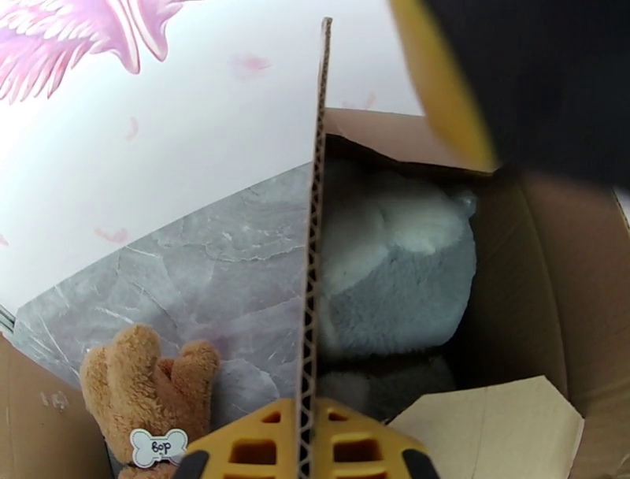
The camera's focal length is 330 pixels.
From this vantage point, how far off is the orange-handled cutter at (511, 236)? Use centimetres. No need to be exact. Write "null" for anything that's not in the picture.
null
How far is point (209, 408) from me, looking through this camera? Use centimetres. No need to be exact.
Approximately 30 cm.
Does point (108, 268) or the grey soft toy at (394, 275) sit farther from the camera? Write "null" for anything that's not in the picture.
It's point (108, 268).
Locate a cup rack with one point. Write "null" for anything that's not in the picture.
null
